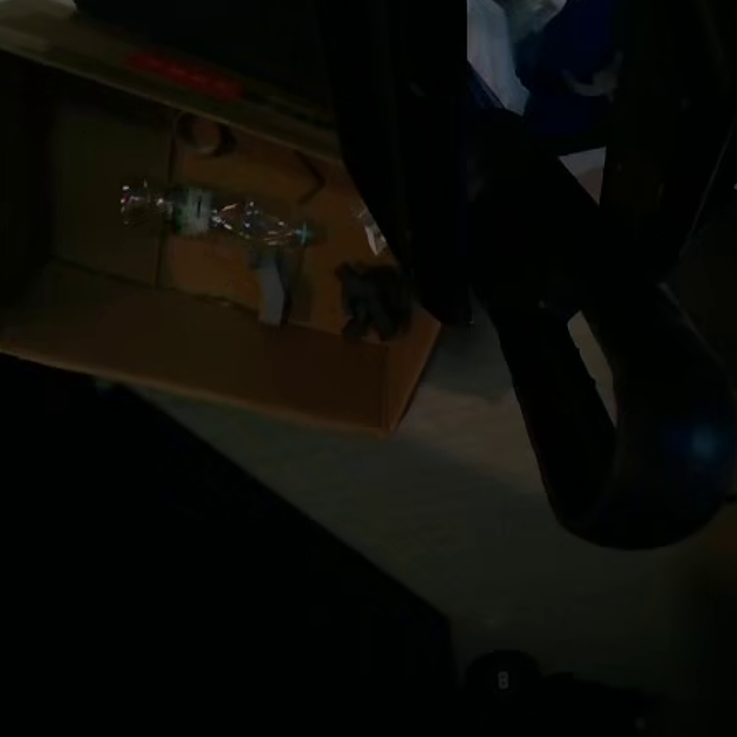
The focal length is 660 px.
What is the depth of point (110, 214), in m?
0.678
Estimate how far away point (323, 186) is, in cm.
68.5
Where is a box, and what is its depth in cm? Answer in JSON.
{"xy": [60, 110], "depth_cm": 62.0}
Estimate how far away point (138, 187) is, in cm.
66.2
